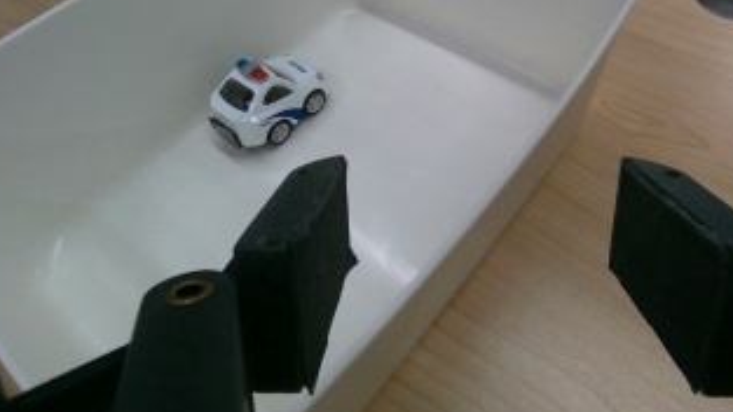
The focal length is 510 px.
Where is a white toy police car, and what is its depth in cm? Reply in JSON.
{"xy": [270, 94], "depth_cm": 26.7}
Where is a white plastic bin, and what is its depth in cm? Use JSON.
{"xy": [104, 197], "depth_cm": 26.6}
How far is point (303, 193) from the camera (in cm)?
8.5
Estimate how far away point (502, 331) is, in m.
0.223
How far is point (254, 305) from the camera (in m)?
0.070
